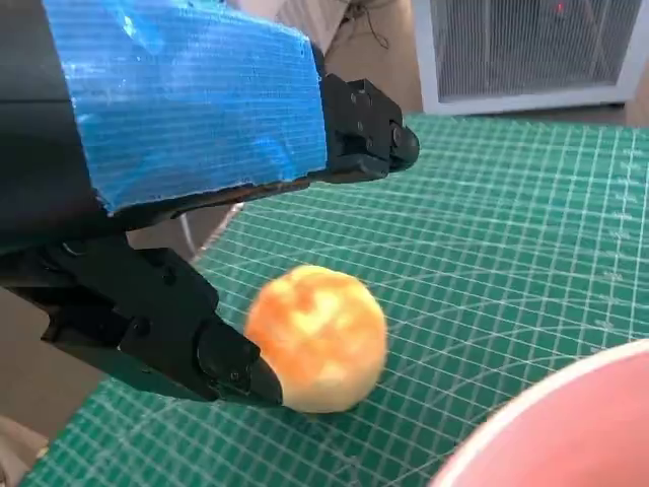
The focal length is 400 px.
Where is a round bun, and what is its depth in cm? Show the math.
Pixel: (316, 322)
Endpoints: (287, 274), (357, 401)
Size in the image = √((357 − 287)² + (401 − 274)²) = 145 px
Real size ≈ 7.4 cm
Distance from the camera = focal length × real size / size in the image = 400 × 7.4 / 145 = 20.4 cm
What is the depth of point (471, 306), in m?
0.22
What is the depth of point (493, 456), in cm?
10.0
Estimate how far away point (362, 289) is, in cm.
20.3
